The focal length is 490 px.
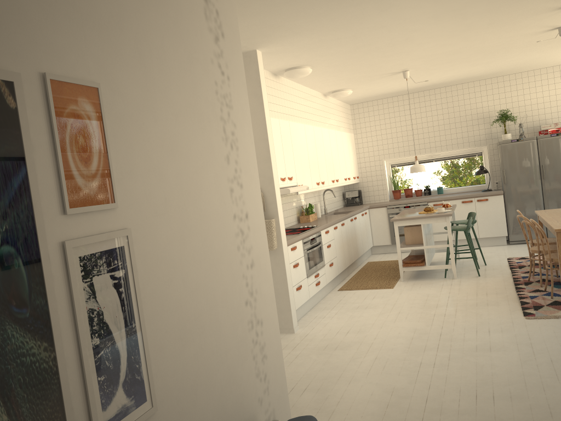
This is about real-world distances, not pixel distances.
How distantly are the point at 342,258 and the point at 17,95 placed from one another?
6.43 metres

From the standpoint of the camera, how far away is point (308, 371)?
394 centimetres

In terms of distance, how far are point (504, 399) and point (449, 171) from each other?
21.6 ft

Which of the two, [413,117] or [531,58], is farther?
[413,117]

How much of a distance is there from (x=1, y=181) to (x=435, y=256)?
7961 millimetres

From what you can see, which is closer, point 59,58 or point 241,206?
point 59,58

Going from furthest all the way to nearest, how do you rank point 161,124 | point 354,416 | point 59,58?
point 354,416
point 161,124
point 59,58

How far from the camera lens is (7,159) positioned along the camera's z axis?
87 cm

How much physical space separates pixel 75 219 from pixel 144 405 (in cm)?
47

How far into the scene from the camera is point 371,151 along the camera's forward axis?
9.47 m

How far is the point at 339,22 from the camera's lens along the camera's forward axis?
4366 millimetres

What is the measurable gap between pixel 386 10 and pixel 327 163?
3.64 metres

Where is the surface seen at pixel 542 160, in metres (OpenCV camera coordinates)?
(4.27, -0.76, 7.93)

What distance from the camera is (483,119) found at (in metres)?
8.67

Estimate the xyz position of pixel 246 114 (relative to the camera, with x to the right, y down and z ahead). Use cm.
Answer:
(-13, -35, 183)

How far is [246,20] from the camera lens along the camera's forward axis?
13.1 feet

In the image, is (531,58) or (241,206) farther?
(531,58)

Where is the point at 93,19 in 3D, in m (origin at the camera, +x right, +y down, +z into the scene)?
(-0.43, -0.43, 1.12)

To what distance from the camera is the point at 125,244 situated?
113 cm

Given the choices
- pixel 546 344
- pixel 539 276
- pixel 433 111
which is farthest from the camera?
pixel 433 111

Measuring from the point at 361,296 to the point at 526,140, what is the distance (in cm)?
419

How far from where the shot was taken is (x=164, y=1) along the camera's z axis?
1.40 metres

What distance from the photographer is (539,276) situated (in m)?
5.43
